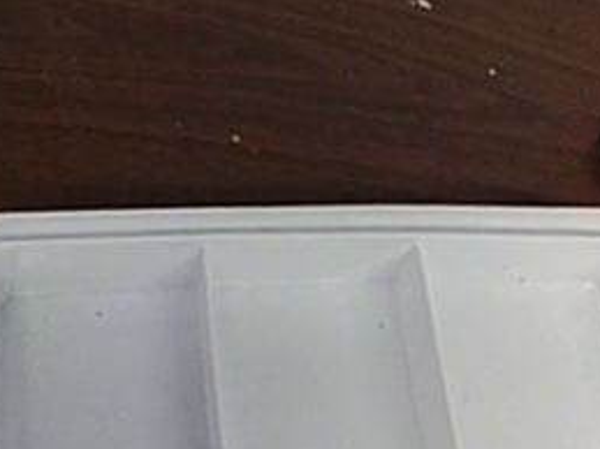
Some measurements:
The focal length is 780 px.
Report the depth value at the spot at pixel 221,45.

37.0 centimeters.

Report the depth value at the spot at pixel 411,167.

35.5 centimeters.

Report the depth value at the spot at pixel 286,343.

29.7 centimeters.

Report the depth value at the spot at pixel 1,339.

27.7 centimeters.

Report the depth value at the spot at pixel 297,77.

36.9 centimeters.

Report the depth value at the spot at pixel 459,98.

38.4 centimeters.

